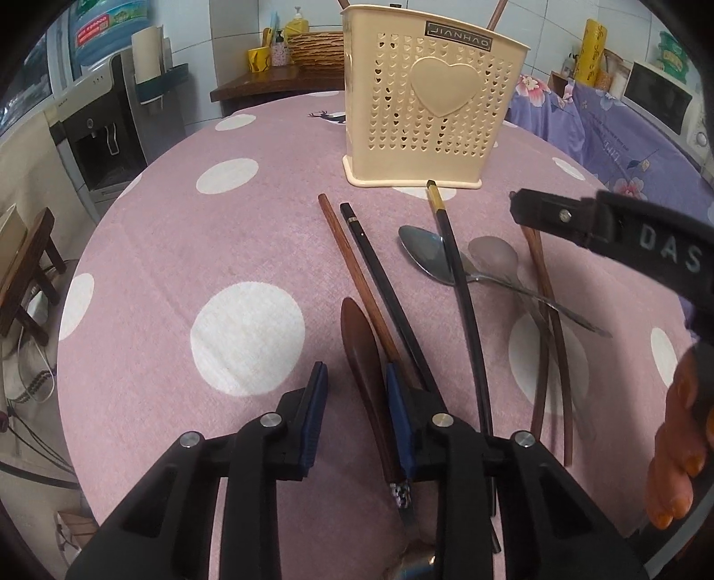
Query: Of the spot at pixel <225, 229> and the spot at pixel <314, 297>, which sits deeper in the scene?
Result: I'd go with the spot at pixel <225, 229>.
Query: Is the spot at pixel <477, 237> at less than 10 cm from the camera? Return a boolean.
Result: False
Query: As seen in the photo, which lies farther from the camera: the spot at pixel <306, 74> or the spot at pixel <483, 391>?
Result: I'd go with the spot at pixel <306, 74>.
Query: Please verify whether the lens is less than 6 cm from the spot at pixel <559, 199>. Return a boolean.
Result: False
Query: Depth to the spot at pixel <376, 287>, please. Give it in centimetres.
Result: Approximately 15.9 cm.
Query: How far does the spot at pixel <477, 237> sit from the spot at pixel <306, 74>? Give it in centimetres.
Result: It's about 75.7 cm.
